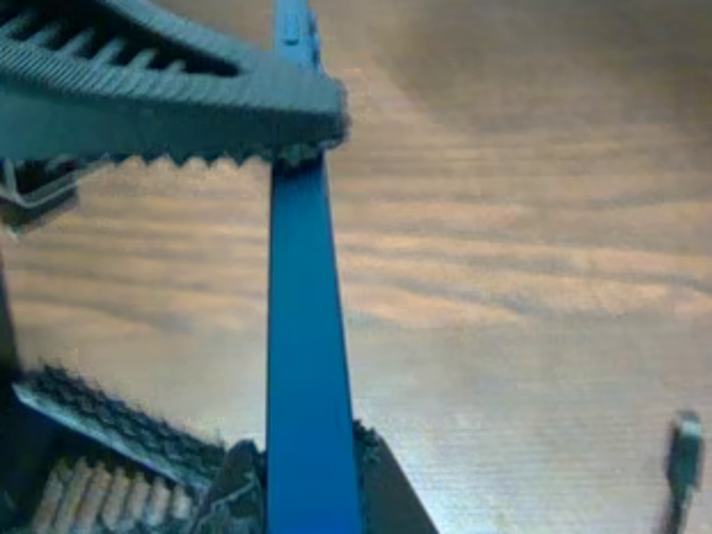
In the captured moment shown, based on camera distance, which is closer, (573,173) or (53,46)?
(53,46)

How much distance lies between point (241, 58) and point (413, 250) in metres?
0.260

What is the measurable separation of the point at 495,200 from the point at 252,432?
0.161 meters

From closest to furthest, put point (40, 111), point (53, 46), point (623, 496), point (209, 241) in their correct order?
point (40, 111), point (53, 46), point (623, 496), point (209, 241)

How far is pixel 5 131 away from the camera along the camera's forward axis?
8.4cm

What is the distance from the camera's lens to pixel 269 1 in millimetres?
383

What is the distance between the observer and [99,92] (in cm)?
8.8

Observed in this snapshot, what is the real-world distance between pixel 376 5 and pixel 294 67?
0.939 ft

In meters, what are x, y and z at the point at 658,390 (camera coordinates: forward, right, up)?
(0.347, 0.134, -0.055)

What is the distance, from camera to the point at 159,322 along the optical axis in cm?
37.1

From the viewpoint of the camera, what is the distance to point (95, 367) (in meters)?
0.371

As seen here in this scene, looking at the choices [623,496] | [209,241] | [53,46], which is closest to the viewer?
[53,46]

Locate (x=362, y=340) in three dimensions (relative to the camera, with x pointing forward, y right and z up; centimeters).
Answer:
(36.1, 0.2, -3.5)

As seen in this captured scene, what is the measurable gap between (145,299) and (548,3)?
0.249 meters

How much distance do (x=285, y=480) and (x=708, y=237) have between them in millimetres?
328

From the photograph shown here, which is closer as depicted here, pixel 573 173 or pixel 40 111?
pixel 40 111

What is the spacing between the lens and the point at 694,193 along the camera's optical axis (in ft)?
1.165

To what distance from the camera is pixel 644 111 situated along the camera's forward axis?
1.184ft

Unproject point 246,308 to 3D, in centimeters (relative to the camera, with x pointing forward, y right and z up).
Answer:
(36.7, -5.5, -2.0)

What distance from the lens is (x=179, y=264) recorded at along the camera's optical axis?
1.222ft

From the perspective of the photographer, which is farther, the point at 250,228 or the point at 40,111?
the point at 250,228

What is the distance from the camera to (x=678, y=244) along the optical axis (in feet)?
1.159

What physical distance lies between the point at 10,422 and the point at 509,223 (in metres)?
0.256
